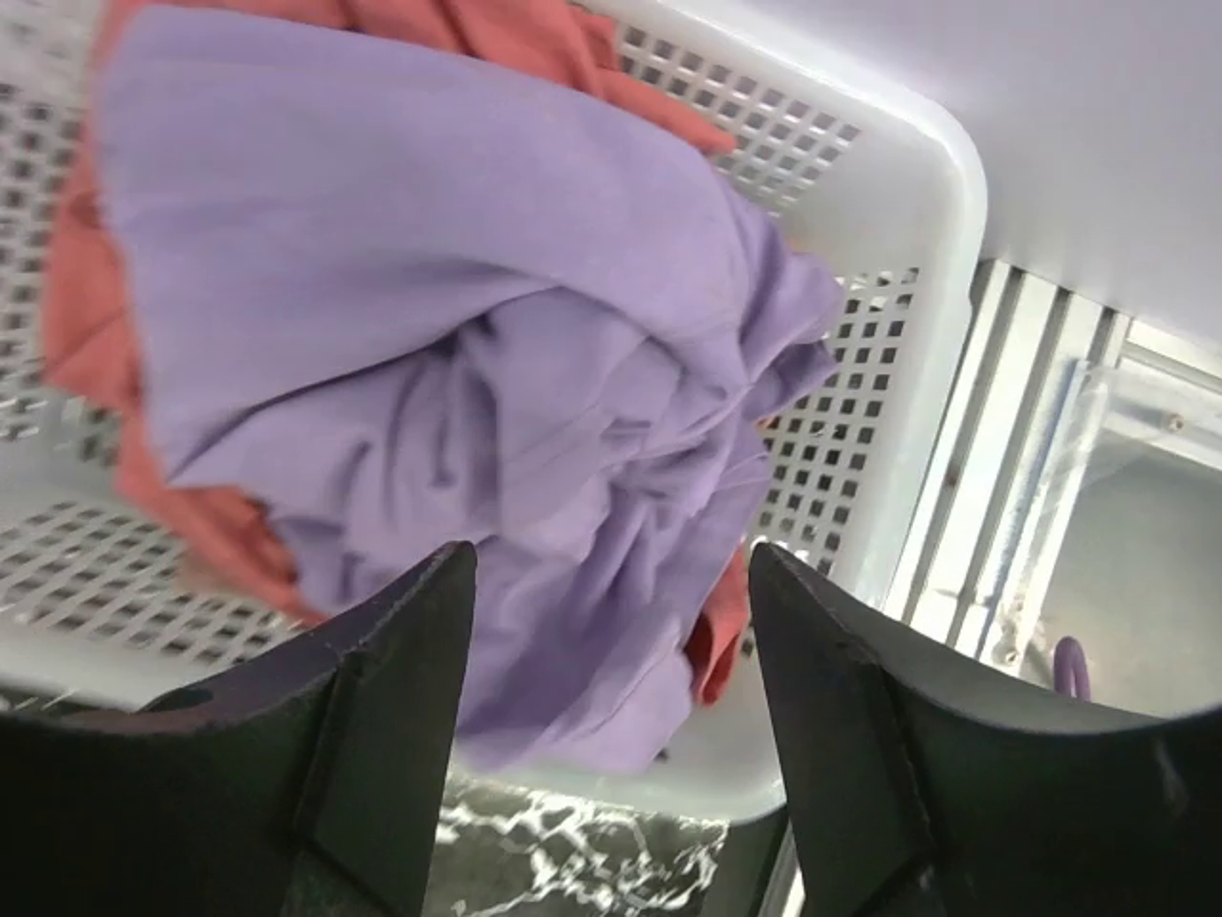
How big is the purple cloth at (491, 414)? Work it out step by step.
Actual span: about 22.9 cm
Opposite edges: (127, 263), (748, 521)
Span in pixels = sqrt((748 - 127)^2 + (521 - 263)^2) = 672 px
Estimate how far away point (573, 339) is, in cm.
20.8
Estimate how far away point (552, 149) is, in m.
0.208
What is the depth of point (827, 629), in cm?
10.1
